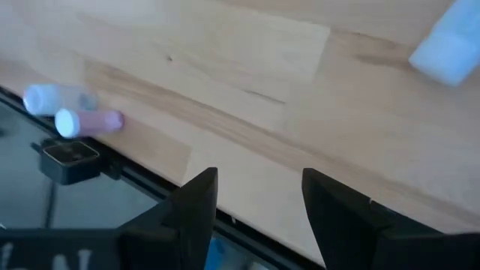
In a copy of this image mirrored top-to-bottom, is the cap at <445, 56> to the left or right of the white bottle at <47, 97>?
right

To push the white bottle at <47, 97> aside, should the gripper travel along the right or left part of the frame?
left

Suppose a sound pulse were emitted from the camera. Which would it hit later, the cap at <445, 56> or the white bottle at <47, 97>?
the white bottle

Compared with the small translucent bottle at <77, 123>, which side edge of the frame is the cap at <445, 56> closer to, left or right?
right

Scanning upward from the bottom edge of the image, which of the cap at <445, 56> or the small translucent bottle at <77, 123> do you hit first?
the small translucent bottle

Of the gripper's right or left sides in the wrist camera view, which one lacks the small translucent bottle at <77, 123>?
right

